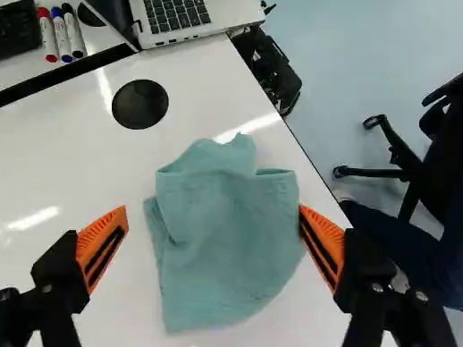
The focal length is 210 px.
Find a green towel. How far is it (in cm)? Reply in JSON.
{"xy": [222, 217], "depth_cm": 22.8}
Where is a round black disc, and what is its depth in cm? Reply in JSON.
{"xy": [140, 104], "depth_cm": 33.8}
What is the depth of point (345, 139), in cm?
116.0
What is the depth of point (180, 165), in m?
0.260
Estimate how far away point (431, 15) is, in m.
1.428
